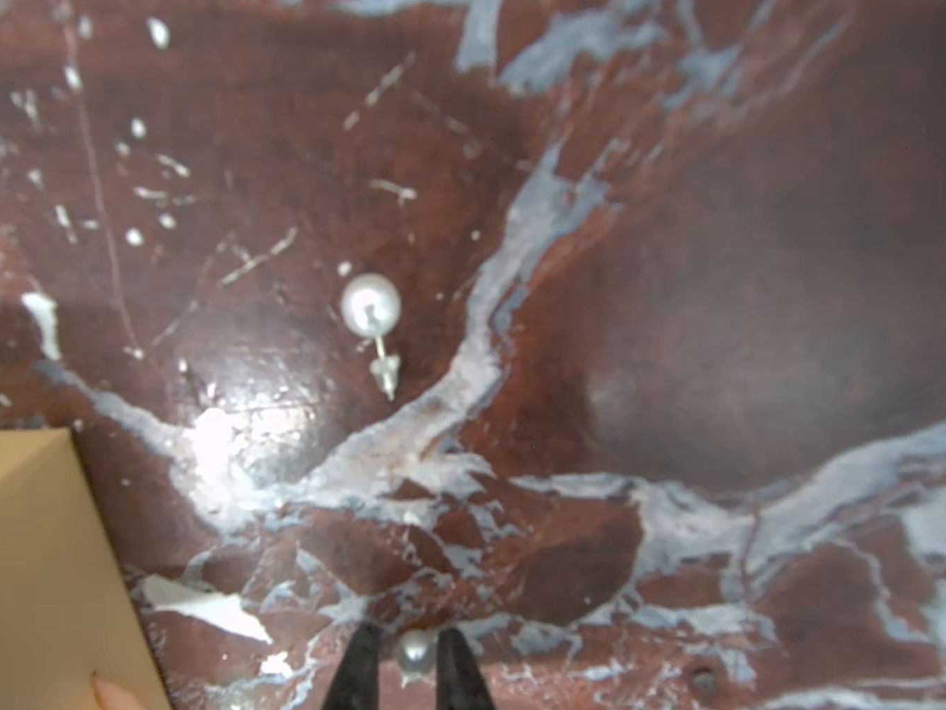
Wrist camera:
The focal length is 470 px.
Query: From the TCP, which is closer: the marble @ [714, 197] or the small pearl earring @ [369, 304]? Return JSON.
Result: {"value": "small pearl earring"}
